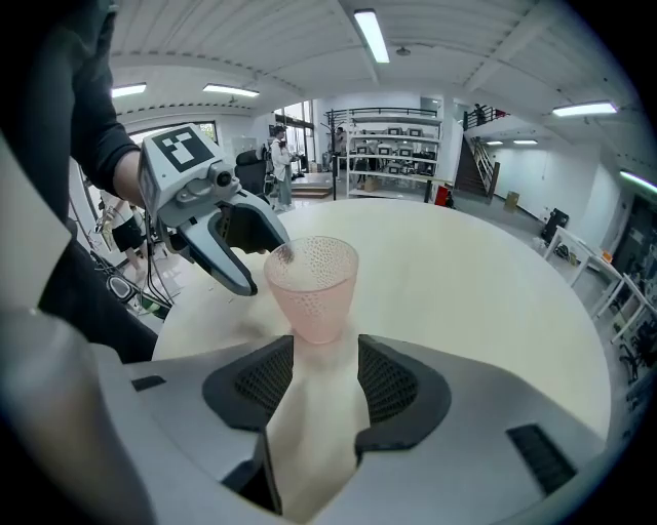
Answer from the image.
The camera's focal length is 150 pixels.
Input: Estimate how far from the lens the spot at pixel [213, 210] is.
A) 14 cm
B) 7 cm
C) 10 cm
Output: A)
Input: What's the camera's distance to the spot at pixel [354, 160]?
A) 337 cm
B) 235 cm
Output: A)
Input: How far back from the lens is the spot at pixel [416, 158]?
A) 256 cm
B) 157 cm
Output: A)
